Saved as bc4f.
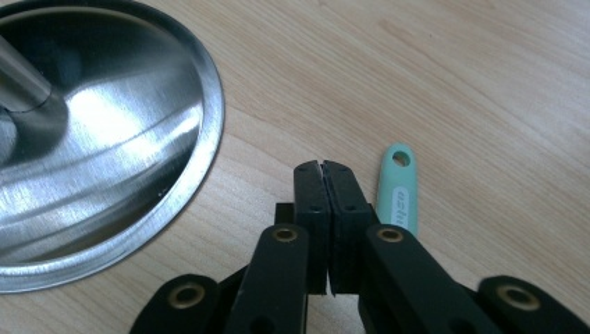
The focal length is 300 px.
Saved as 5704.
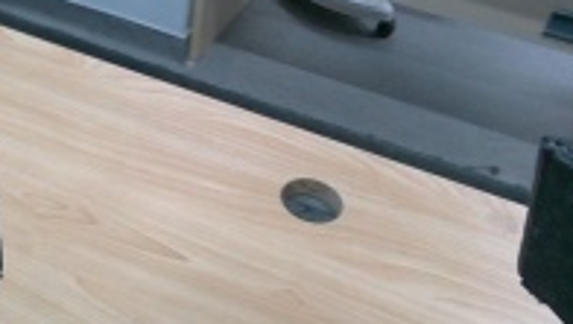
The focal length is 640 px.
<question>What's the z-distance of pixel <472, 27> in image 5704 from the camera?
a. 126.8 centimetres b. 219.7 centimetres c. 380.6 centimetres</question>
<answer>b.</answer>
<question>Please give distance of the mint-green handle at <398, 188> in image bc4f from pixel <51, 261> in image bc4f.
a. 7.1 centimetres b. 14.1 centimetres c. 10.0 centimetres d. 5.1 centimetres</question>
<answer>b.</answer>
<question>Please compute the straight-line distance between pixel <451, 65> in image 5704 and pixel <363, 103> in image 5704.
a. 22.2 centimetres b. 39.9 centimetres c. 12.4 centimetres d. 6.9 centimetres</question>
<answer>b.</answer>
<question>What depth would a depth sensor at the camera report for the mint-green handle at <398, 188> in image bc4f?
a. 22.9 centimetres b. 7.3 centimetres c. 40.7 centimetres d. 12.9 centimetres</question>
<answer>d.</answer>
